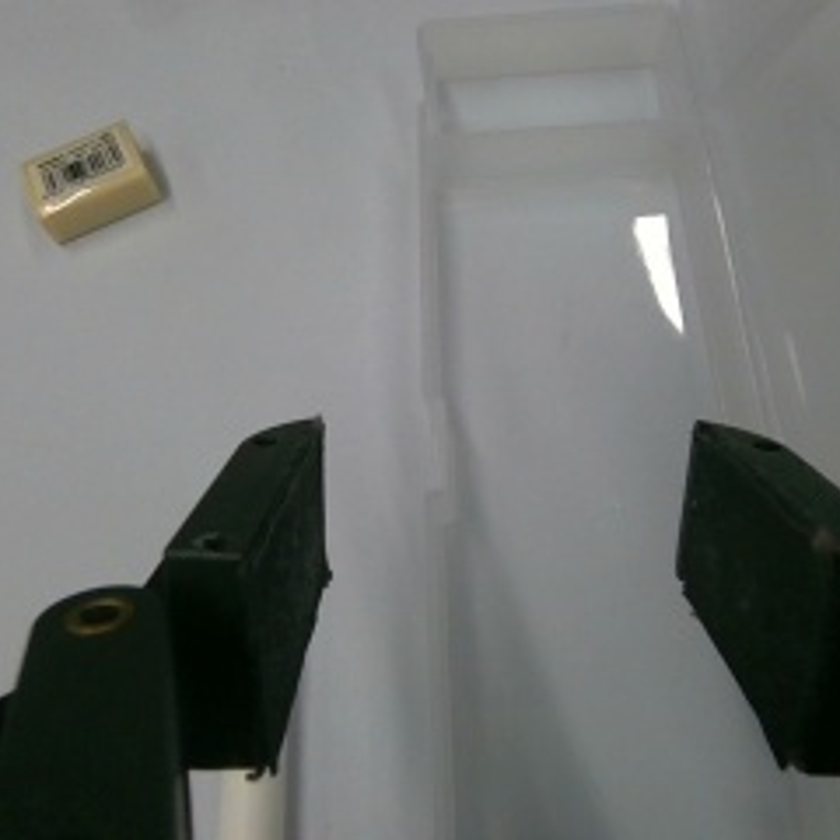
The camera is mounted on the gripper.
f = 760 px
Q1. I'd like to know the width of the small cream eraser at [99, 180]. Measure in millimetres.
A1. 34

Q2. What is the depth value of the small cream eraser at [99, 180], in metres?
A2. 0.208

